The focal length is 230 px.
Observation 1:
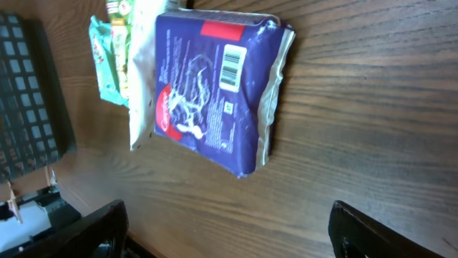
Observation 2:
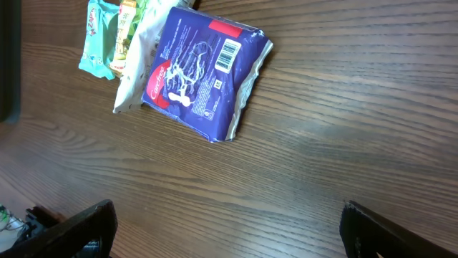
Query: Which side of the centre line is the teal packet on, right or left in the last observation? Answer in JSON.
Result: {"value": "left"}
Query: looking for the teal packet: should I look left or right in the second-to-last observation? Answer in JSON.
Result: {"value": "left"}
